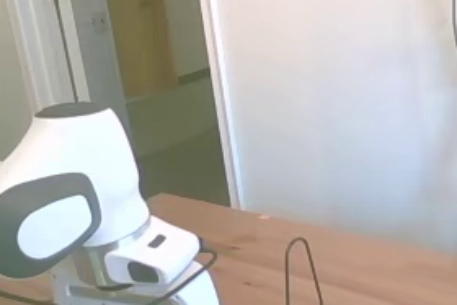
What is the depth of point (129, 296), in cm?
66.3
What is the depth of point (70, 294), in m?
0.702
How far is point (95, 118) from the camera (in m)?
0.594
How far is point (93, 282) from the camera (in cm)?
63.5
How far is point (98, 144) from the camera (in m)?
0.593
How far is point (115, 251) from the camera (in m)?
0.620
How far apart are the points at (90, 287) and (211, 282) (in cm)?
13.7
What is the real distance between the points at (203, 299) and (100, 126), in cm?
19.8
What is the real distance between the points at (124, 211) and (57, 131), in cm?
10.4
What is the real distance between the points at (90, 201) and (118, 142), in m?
0.065
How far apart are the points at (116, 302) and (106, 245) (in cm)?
9.0
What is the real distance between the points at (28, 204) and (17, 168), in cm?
4.0
